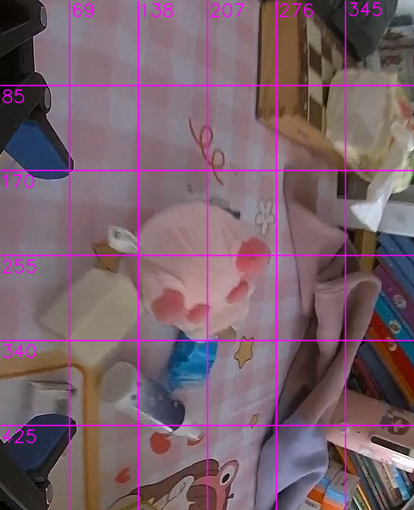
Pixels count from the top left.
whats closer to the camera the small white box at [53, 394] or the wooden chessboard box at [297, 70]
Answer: The small white box
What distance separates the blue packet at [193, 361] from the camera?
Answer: 300 millimeters
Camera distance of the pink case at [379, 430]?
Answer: 454 millimeters
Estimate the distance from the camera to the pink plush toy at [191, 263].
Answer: 224 millimeters
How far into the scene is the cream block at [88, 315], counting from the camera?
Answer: 200 millimeters
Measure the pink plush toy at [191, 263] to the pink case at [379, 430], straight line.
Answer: 417 millimeters
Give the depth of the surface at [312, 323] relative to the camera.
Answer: 488 millimeters
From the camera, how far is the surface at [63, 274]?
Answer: 226 millimeters
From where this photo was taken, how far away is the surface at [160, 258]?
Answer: 223 millimeters
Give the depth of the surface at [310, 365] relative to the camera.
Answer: 467 millimeters
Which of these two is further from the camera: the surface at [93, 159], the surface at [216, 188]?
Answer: The surface at [216, 188]
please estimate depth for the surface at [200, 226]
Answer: 231 millimeters
